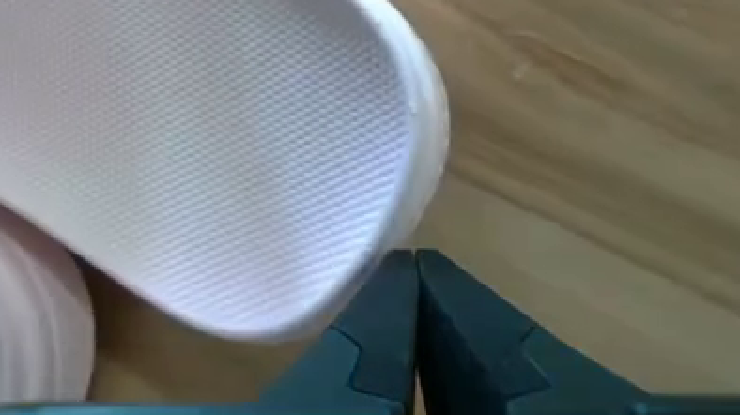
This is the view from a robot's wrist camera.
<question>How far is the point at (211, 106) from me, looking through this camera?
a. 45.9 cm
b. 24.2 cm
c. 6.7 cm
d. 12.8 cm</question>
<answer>d. 12.8 cm</answer>
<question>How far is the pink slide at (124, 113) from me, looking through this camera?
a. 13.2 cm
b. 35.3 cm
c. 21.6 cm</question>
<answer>a. 13.2 cm</answer>
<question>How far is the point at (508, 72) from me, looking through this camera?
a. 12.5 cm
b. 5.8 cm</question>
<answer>a. 12.5 cm</answer>
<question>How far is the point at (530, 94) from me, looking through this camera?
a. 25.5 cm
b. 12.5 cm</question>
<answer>b. 12.5 cm</answer>
